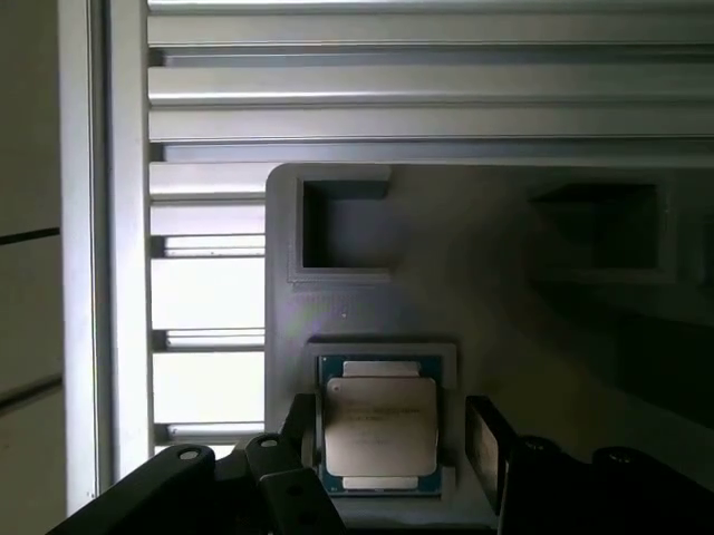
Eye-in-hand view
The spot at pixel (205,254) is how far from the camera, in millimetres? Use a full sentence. The spot at pixel (205,254) is at a depth of 186 millimetres.
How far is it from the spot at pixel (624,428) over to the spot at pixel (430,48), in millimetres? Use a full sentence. The spot at pixel (624,428) and the spot at pixel (430,48) sit about 179 millimetres from each other.
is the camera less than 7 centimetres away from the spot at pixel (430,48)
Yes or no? No.
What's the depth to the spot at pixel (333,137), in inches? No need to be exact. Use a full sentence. The distance from the camera to the spot at pixel (333,137) is 7 inches.
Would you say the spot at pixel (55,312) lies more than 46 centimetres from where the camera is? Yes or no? Yes.
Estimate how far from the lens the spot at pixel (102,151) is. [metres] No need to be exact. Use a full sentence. Along the camera's viewing axis, the spot at pixel (102,151) is 0.19 metres out.
